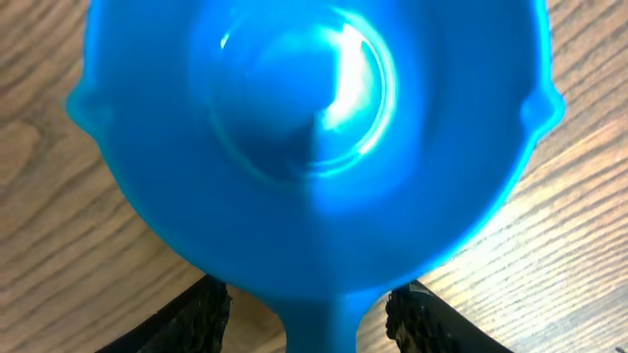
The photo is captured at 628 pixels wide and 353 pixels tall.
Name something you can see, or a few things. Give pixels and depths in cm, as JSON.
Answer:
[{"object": "small blue scoop", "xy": [314, 137], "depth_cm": 10.7}]

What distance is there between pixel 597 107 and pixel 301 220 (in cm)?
11.1

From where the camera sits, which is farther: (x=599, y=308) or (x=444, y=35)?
(x=599, y=308)

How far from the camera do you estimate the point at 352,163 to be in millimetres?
110

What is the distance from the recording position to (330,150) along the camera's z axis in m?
0.109

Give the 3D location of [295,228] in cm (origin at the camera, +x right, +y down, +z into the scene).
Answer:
(-0.6, 1.5, 9.4)

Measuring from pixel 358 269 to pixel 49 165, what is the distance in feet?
0.359

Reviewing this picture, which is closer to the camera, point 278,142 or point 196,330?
point 196,330

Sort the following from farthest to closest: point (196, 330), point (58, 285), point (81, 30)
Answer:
point (58, 285) > point (81, 30) > point (196, 330)

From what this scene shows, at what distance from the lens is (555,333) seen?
0.143 meters

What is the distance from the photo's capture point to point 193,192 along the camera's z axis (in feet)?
0.276

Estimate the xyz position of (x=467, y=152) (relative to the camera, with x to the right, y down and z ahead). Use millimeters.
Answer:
(40, -6, 84)

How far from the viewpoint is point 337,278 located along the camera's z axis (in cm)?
7.5

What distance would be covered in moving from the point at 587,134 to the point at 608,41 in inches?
1.23

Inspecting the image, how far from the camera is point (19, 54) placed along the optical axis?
9.8 cm

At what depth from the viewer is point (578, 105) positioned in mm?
111

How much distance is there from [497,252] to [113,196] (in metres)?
0.148

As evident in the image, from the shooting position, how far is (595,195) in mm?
122
